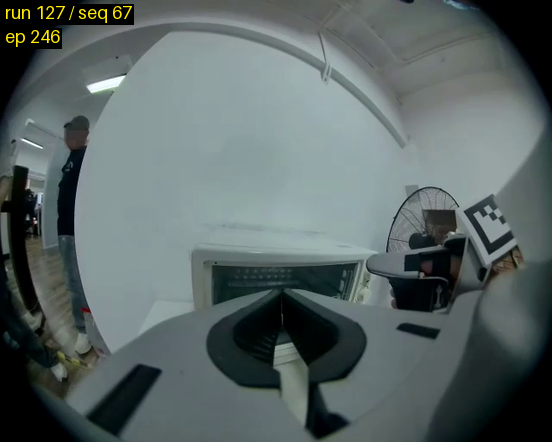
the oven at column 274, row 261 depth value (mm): 198
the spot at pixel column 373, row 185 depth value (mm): 737
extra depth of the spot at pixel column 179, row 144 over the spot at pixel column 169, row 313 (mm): 49
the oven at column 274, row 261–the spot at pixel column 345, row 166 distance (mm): 667
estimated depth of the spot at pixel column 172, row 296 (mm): 342
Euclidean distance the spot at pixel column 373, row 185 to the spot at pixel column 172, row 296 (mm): 1190
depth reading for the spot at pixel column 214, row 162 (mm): 383
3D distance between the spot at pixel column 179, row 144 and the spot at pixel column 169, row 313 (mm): 536
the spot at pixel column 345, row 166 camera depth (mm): 618
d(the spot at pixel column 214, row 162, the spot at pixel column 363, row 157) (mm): 847
